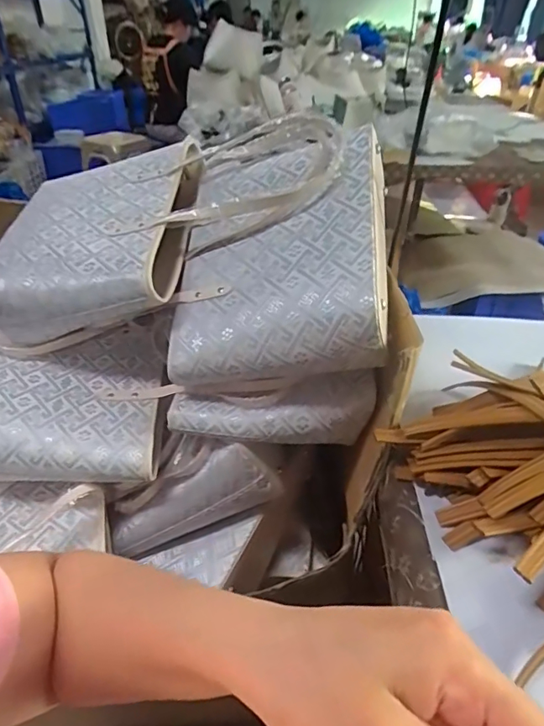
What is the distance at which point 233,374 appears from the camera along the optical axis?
58.1cm

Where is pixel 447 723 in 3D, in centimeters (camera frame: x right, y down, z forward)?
(6.0, 12.4, 16.0)

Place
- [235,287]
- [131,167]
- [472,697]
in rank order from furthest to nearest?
[131,167], [235,287], [472,697]

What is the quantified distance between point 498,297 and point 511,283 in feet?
0.39

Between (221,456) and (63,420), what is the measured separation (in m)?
0.21

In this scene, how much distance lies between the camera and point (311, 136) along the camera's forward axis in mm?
654

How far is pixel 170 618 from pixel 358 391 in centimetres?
42.6

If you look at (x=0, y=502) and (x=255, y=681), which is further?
(x=0, y=502)

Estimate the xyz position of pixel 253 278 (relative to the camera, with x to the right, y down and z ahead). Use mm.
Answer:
(-22, -103, 595)

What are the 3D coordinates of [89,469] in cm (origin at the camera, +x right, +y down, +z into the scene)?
(-23.1, 13.5, 60.7)

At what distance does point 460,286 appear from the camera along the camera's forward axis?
204.1 cm

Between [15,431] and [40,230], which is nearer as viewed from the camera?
[15,431]

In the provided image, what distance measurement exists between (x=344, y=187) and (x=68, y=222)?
0.39 metres

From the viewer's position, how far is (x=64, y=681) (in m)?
0.29

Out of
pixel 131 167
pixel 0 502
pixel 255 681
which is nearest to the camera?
pixel 255 681

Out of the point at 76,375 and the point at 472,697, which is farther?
the point at 76,375

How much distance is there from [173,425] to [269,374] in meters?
0.14

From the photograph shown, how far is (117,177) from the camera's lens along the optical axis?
0.75 meters

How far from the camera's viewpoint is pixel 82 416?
0.64 meters

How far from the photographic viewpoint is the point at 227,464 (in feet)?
2.06

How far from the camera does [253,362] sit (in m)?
0.56

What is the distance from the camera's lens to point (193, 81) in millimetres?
2084

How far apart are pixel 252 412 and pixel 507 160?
1424 millimetres
